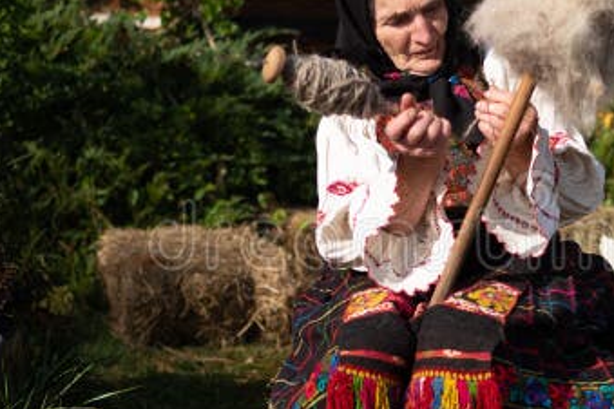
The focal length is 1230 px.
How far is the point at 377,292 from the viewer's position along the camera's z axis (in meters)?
3.10

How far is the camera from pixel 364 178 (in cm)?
318

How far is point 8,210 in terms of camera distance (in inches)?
180

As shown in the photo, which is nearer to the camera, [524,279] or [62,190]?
[524,279]

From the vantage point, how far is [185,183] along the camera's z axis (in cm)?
685

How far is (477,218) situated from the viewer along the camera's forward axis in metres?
2.85

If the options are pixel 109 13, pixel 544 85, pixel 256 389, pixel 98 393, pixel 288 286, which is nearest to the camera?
pixel 544 85

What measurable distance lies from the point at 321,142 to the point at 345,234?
259 mm

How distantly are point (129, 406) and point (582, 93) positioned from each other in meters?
2.56

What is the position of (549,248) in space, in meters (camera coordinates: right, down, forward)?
(0.65, 0.12, 3.26)

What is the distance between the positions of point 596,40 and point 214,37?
5.42 metres

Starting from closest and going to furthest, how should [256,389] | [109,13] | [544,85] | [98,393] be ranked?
[544,85], [98,393], [256,389], [109,13]

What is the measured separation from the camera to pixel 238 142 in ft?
23.3

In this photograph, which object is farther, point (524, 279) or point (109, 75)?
point (109, 75)

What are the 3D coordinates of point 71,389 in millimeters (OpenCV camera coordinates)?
(-765, 608, 4102)

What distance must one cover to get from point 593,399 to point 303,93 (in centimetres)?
107

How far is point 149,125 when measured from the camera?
6957mm

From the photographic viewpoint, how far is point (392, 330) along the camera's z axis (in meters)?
2.94

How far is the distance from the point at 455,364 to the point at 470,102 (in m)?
0.70

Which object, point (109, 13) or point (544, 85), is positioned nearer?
point (544, 85)

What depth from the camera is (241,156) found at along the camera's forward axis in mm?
7093

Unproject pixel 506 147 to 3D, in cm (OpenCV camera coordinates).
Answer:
(46, -13, 281)

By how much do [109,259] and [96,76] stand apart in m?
1.48
